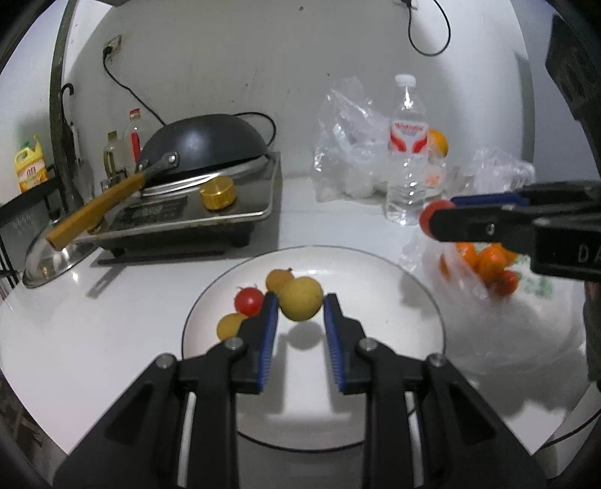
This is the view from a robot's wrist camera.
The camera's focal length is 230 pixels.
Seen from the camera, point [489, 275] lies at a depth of 16.9 centimetres.
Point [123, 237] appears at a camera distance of 23.4 centimetres.
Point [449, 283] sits 16.8 centimetres from the camera.
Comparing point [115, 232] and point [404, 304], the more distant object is point [115, 232].
